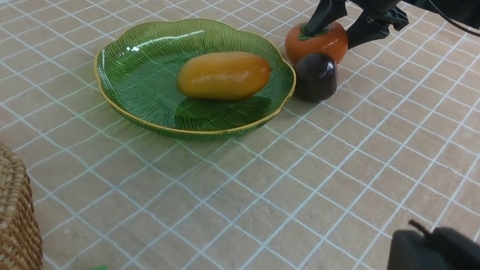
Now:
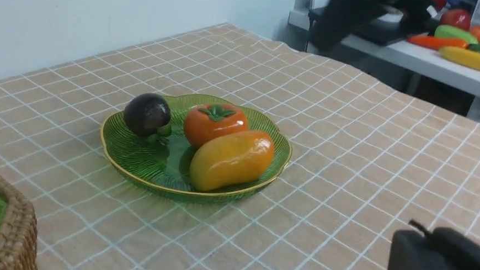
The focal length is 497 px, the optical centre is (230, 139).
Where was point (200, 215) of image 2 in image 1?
[202, 152]
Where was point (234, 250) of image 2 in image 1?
[238, 188]
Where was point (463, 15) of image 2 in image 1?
out of view
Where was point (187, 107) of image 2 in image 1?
[185, 34]
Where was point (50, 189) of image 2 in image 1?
[46, 130]
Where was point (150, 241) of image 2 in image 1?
[153, 182]
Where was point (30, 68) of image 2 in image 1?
out of view
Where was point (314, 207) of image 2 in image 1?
[320, 138]
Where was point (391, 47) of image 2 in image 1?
out of view
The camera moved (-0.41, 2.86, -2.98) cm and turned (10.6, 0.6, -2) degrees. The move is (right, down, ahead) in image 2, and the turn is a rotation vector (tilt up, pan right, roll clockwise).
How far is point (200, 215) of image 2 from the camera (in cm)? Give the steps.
Same point in image 1: (202, 152)
Lens distortion: small
Without the rotation = (202, 152) rotated by (-10.6, -0.6, 2) degrees = (194, 244)
Disparity in y = 244 − 215 = 29 px
Pixels from centre = 244 − 139 = 105 px
Depth = (focal length × move down − pixels from centre × move ahead) / disparity = (497 × 2.86 − 105 × (-2.98)) / 29 = (1421.42 − (-312.9)) / 29 = 1734.32 / 29 = 59.8 cm
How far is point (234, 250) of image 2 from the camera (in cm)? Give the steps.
Same point in image 1: (238, 188)
Lens distortion: small
Without the rotation = (238, 188) rotated by (-10.6, -0.6, 2) degrees = (230, 284)
Disparity in y = 284 − 250 = 34 px
Pixels from centre = 284 − 139 = 145 px
Depth = (focal length × move down − pixels from centre × move ahead) / disparity = (497 × 2.86 − 145 × (-2.98)) / 34 = (1421.42 − (-432.1)) / 34 = 1853.52 / 34 = 54.5 cm
